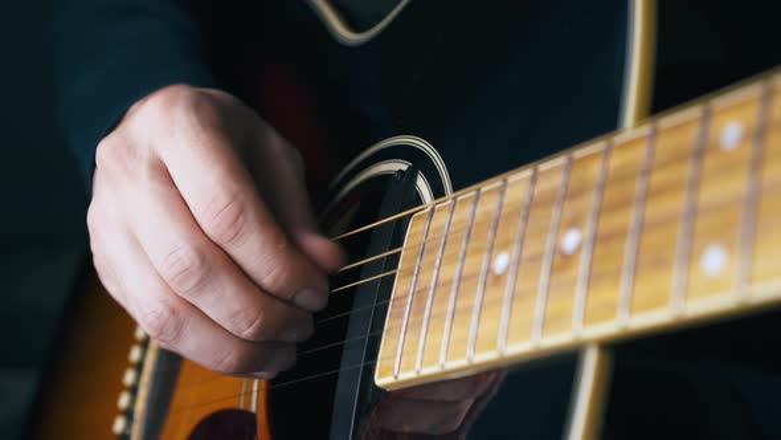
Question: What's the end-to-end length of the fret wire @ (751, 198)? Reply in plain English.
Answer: Physically, the fret wire @ (751, 198) is about 2.0 inches in length.

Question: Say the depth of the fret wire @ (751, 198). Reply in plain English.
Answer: The camera sees the fret wire @ (751, 198) at a depth of 10.3 inches.

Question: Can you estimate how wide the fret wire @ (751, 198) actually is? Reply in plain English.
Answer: The fret wire @ (751, 198) is approximately 0.1 inches in width.

